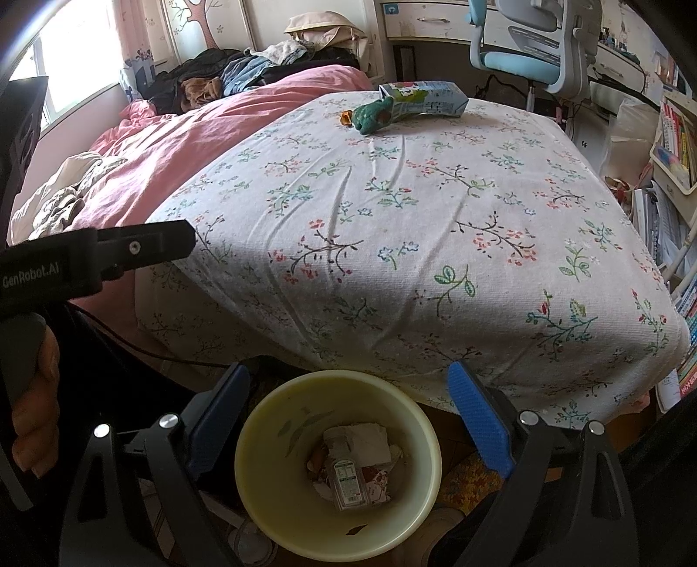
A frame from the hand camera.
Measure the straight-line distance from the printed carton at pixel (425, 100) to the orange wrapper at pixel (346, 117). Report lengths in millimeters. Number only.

110

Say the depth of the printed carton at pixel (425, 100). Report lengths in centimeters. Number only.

27.9

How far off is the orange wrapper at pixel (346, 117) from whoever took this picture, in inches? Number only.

12.3

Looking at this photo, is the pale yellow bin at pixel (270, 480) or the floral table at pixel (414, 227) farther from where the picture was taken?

pale yellow bin

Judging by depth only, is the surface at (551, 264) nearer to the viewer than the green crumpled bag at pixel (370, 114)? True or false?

true

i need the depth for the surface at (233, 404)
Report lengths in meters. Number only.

0.088

